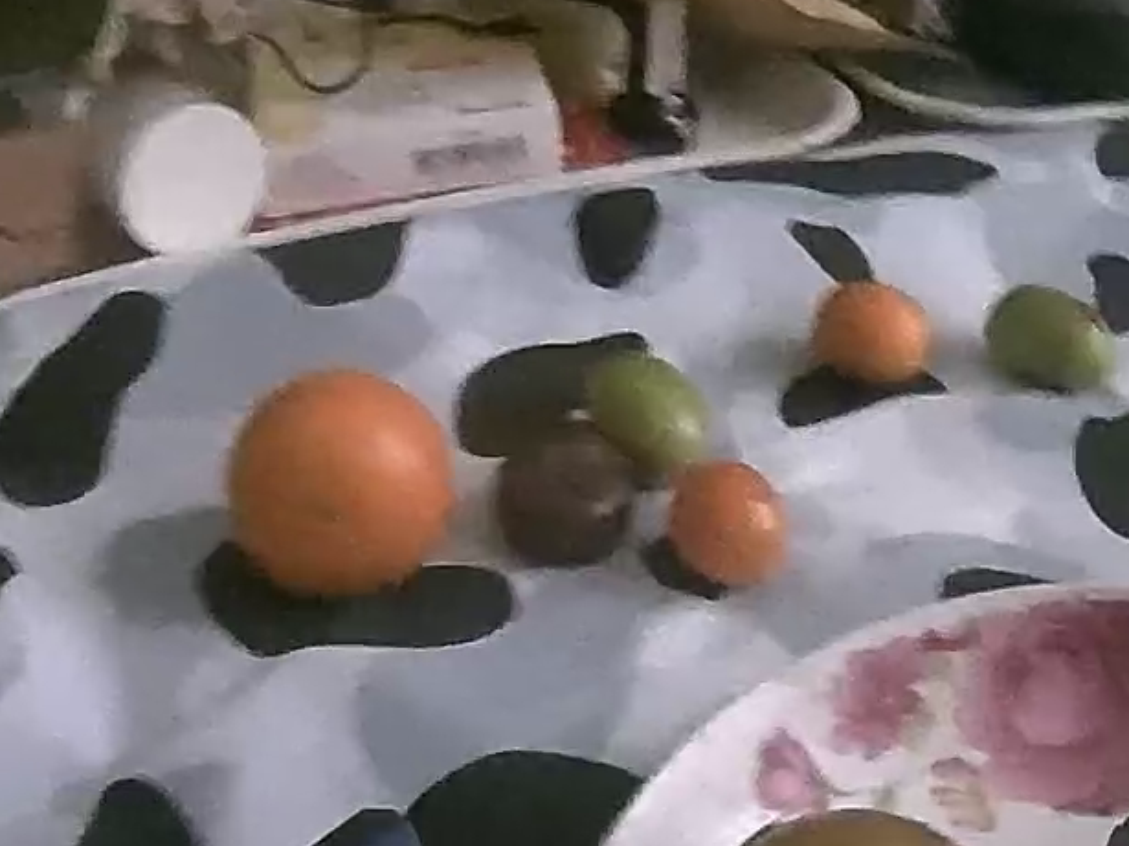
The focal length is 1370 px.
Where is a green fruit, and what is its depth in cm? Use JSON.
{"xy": [1045, 331], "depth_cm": 37.8}
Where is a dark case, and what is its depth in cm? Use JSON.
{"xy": [1085, 0], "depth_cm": 50.7}
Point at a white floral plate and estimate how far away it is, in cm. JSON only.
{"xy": [1025, 722], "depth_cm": 26.2}
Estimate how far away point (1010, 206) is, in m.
0.449
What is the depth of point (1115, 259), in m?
0.436
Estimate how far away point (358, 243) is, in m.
0.400
